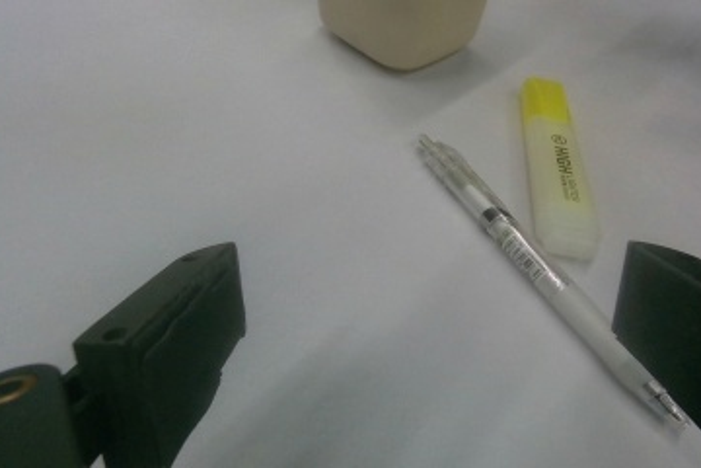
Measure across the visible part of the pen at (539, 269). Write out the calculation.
Actual span ~ 14.9 cm
Edges: (421, 137), (680, 425)
Apparent span = sqrt((680 - 421)**2 + (425 - 137)**2) = 387 px
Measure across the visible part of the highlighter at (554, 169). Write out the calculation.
Actual span ~ 2.4 cm
Edges: (528, 173), (582, 165)
Apparent span = sqrt((582 - 528)**2 + (173 - 165)**2) = 55 px
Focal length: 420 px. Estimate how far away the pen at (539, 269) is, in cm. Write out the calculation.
Distance from the camera = focal length * actual span / apparent span = 420 * 14.9 / 387 = 16.2 cm
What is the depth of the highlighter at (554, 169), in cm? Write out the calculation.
Distance from the camera = focal length * actual span / apparent span = 420 * 2.4 / 55 = 18.3 cm
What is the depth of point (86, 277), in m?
0.143
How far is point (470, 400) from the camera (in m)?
0.134
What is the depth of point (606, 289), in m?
0.169
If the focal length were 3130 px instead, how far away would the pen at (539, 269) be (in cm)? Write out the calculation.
Distance from the camera = focal length * actual span / apparent span = 3130 * 14.9 / 387 = 120.5 cm
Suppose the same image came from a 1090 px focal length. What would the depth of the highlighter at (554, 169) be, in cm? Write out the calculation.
Distance from the camera = focal length * actual span / apparent span = 1090 * 2.4 / 55 = 47.6 cm
